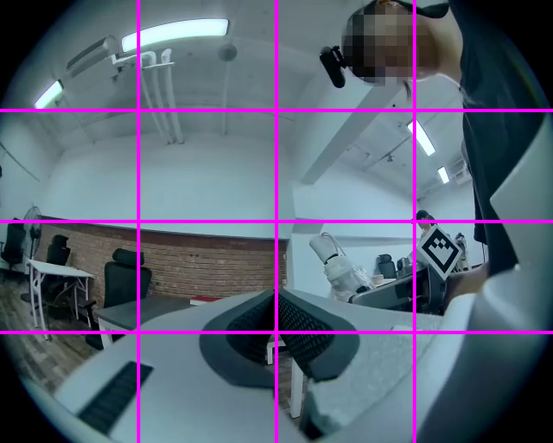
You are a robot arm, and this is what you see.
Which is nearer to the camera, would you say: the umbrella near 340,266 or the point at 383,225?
That's the umbrella near 340,266.

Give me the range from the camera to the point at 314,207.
Estimated at 163 cm.

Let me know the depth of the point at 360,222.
Close to 210 cm.

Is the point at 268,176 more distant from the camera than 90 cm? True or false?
true

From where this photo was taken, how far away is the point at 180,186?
I'd estimate 143 cm.

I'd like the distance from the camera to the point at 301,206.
Maybe 157 cm.

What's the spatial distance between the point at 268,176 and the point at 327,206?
My estimate is 103 cm.

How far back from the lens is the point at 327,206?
199 cm, roughly.

